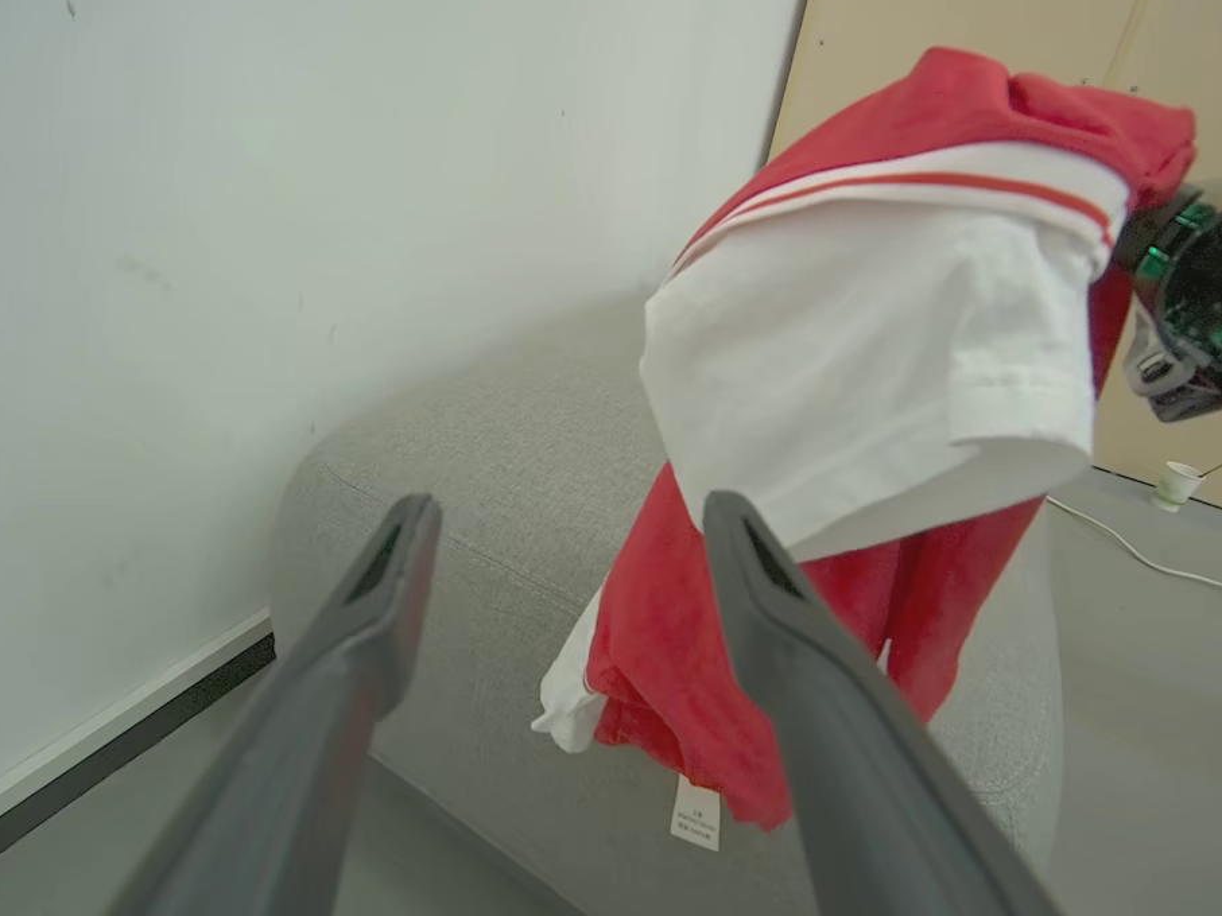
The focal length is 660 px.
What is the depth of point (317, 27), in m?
0.52
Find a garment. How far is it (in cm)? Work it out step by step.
Pixel: (881, 328)
Edges: (644, 354), (1043, 492)
Size in the image = √((1043 - 644)² + (492 - 354)²) = 422 px
Real size ≈ 11.3 cm
Depth = focal length × real size / size in the image = 660 × 11.3 / 422 = 17.7 cm
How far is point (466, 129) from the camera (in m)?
0.70
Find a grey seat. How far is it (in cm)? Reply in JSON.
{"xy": [522, 435], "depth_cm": 53.3}
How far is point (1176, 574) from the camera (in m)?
0.99
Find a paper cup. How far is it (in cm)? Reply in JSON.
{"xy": [1175, 500], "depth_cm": 114.5}
